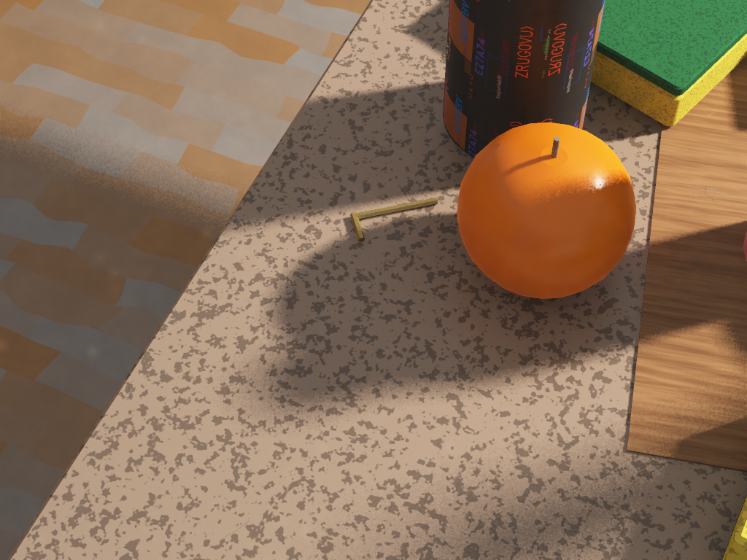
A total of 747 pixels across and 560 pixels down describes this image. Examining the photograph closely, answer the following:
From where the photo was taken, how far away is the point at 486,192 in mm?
555

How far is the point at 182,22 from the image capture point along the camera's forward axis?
1763mm

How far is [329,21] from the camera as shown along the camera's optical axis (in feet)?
5.79

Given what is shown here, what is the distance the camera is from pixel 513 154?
556 mm

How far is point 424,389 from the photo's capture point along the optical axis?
0.57m

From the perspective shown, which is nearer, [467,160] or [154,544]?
[154,544]

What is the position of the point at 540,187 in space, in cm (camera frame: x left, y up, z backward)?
(-6.6, 3.6, -54.5)

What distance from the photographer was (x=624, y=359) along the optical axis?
575 mm

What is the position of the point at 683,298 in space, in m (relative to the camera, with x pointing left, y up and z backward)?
(-0.133, -0.008, -0.593)

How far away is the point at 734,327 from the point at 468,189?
5.05 inches

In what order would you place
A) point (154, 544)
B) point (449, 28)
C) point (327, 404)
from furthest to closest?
point (449, 28) > point (327, 404) > point (154, 544)

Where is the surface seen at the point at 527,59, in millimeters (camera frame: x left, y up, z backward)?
(-64, 92, -577)

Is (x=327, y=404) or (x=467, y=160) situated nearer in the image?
(x=327, y=404)

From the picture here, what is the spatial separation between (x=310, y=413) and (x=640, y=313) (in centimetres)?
14.8

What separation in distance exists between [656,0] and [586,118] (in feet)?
0.22

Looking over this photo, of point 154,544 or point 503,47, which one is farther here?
point 503,47

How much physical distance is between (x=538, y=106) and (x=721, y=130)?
0.10 metres

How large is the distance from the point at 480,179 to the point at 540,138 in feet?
0.10

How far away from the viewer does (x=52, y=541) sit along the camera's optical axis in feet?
1.73

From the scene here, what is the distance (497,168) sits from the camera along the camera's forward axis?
0.56 meters

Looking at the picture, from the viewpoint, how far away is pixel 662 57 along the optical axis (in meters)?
0.64

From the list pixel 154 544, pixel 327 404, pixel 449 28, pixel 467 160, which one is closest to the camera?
pixel 154 544

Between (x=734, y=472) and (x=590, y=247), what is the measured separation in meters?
0.10
